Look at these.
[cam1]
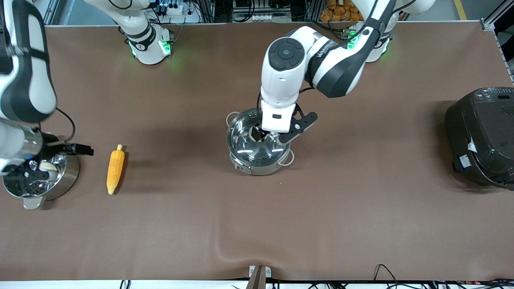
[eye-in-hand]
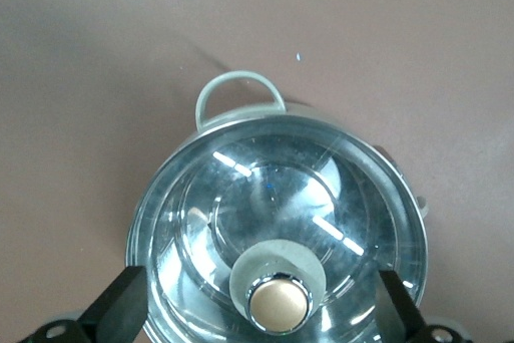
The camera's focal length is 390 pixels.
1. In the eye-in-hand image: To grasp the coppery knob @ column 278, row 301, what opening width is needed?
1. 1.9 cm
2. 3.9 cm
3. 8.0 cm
2. 3.9 cm
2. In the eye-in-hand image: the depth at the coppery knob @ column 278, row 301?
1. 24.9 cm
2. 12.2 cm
1. 24.9 cm
